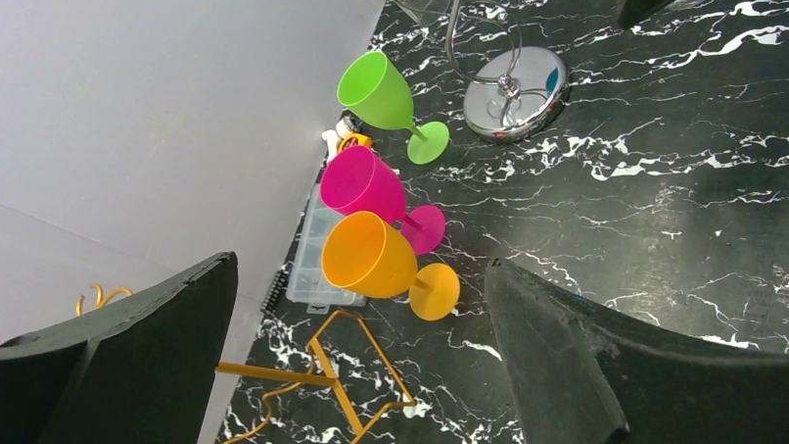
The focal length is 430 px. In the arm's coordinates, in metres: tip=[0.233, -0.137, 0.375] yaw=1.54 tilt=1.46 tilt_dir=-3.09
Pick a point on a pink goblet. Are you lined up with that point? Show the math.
Pink goblet: at (354, 172)
Where the gripper would land if lowered straight down: (604, 390)
Error right in the image ≈ -0.184 m
Error up in the image ≈ 0.252 m
Image right, in the arm's axes = (cos(yaw), sin(yaw)) = (cos(1.54), sin(1.54)) = (0.031, 1.000)
Image up, in the arm's axes = (-sin(yaw), cos(yaw)) = (-1.000, 0.031)
Move = error right · image right + error up · image up = -0.184 · (0.031, 1.000) + 0.252 · (-1.000, 0.031) = (-0.258, -0.176) m
Target = tip + move = (0.233, -0.137) + (-0.258, -0.176) = (-0.025, -0.313) m
Length of the move = √((-0.258)² + (-0.176)²) = 0.312 m
Lined up (within 0.02 m)? 0.312 ≥ 0.02, so no
